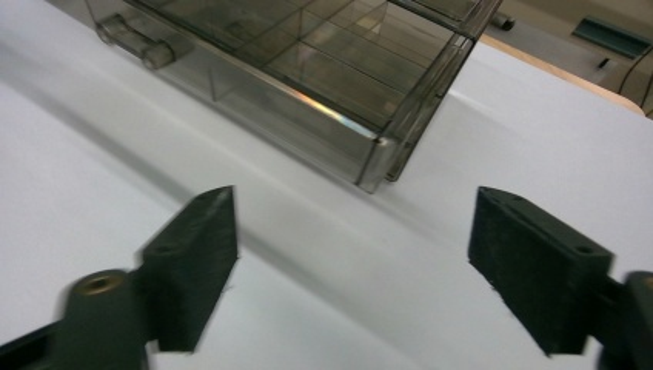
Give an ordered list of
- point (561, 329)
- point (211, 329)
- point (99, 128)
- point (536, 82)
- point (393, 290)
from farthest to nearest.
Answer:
1. point (536, 82)
2. point (99, 128)
3. point (393, 290)
4. point (211, 329)
5. point (561, 329)

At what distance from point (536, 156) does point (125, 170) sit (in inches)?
11.70

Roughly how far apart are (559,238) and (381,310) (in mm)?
115

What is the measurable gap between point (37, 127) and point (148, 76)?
0.076 meters

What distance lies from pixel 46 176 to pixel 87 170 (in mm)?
19

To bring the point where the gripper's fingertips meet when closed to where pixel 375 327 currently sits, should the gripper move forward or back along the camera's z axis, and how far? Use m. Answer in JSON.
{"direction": "forward", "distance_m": 0.052}

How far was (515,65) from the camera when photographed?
0.356 metres

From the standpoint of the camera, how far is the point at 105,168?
0.626ft

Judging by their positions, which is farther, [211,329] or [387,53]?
[387,53]

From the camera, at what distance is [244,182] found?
202mm

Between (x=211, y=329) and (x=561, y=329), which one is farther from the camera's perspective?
(x=211, y=329)

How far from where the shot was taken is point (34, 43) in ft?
0.797

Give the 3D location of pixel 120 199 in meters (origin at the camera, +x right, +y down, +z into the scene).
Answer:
(-0.112, 0.008, 0.181)

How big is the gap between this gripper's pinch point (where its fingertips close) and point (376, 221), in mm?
94

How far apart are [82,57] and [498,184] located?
31.7 cm

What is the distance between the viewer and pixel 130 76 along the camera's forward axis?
0.240 metres

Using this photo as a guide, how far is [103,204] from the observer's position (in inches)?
7.01

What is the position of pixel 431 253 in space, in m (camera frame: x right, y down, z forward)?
(0.062, 0.041, 0.196)

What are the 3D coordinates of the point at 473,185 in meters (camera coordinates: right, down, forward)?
(0.104, 0.001, 0.236)

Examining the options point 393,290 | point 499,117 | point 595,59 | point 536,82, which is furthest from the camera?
point 595,59

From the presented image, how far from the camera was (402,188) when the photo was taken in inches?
8.75

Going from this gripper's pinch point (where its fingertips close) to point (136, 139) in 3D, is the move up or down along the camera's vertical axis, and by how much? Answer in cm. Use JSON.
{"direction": "up", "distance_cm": 3.5}

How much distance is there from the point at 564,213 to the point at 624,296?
21.0cm

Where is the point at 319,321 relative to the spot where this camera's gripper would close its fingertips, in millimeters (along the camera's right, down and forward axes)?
(-12, 60, 49)

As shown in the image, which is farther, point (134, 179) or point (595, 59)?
point (595, 59)

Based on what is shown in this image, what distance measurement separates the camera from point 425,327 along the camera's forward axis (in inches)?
6.65

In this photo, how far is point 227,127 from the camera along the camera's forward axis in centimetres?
22.7
